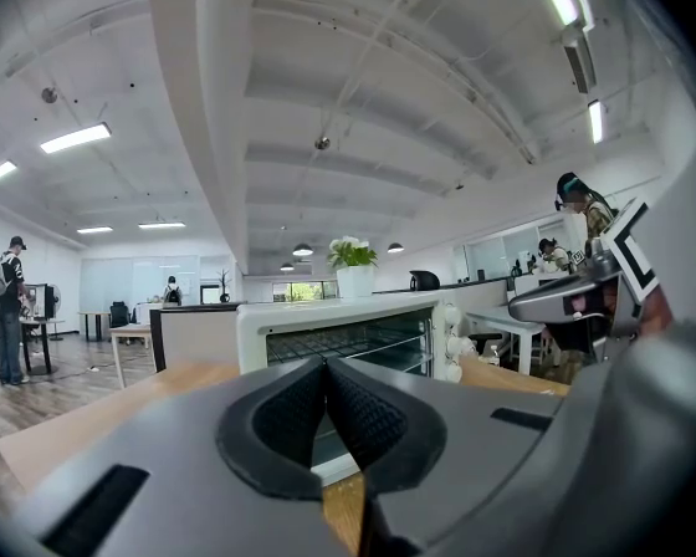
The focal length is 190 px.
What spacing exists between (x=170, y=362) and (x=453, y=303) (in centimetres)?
112.2

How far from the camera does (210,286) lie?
4.200 meters

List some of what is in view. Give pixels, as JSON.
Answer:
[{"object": "oven", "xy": [359, 327]}]

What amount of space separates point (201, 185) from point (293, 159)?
7.163ft

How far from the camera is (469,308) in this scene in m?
1.677

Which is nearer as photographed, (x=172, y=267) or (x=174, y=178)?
(x=174, y=178)

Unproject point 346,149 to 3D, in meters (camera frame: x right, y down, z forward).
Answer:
(0.019, -2.358, 3.012)

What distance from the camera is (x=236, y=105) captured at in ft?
4.708

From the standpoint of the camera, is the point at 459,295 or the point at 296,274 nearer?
the point at 459,295

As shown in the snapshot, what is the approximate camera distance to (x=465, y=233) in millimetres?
4772

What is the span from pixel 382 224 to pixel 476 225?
280.9cm

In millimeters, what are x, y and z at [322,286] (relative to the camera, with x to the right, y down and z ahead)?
(-834, 272, 6108)

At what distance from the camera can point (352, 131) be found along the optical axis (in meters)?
2.550

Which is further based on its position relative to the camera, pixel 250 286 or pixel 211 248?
pixel 250 286

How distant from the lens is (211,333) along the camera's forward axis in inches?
28.84

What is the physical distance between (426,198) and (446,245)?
150.4 centimetres

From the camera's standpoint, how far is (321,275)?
6.035 meters

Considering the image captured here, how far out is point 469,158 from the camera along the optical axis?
3.341 m
